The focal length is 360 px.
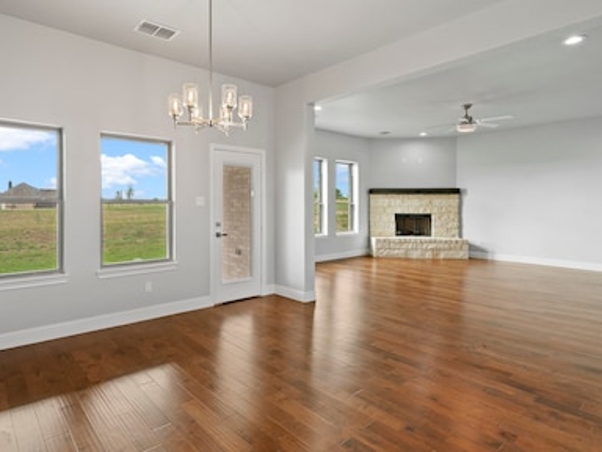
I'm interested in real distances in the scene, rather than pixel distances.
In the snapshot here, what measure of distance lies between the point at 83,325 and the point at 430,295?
186 inches

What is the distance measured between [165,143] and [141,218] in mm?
979

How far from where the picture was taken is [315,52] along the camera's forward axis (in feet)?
13.9

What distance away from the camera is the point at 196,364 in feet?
9.86

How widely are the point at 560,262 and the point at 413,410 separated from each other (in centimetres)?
782

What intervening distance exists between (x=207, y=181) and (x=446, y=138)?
7559 mm

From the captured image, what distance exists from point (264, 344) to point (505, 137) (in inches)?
330

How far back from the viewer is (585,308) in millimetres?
5500

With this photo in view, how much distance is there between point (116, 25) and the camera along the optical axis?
3.23 m

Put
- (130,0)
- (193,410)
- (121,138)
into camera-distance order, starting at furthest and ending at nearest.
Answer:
(121,138), (130,0), (193,410)

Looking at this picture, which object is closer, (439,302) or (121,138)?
(121,138)

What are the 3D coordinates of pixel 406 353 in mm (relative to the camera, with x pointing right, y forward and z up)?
(881, 3574, -1134)

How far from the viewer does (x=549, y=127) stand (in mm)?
8924

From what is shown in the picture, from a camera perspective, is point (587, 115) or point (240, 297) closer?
point (240, 297)

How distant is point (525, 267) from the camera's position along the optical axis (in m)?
8.69

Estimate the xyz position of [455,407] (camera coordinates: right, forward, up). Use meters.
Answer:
(0.96, 2.71, -1.19)

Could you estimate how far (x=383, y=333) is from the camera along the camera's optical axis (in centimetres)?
410

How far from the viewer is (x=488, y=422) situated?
256 cm

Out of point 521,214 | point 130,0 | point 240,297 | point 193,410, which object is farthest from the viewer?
point 521,214

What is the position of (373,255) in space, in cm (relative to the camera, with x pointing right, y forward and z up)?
(170, 994, -71)

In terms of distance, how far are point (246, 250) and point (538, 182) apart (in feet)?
23.6

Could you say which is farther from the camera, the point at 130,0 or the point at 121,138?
the point at 121,138

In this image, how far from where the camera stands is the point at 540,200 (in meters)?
9.15
